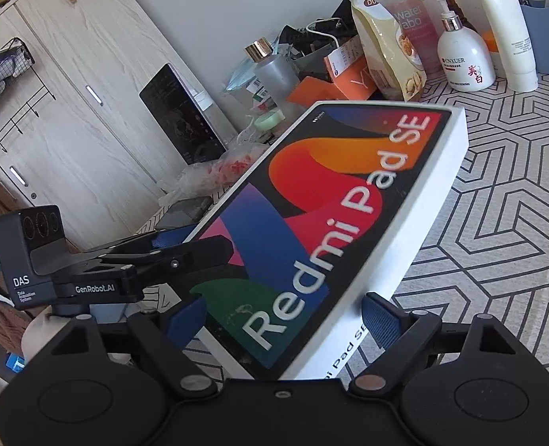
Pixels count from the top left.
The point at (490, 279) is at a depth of 0.157 meters.
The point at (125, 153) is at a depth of 0.936 meters.
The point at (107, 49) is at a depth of 0.806 meters.
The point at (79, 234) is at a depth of 0.886 meters.
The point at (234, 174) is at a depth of 0.504 meters.
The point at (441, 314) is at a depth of 0.165 meters.
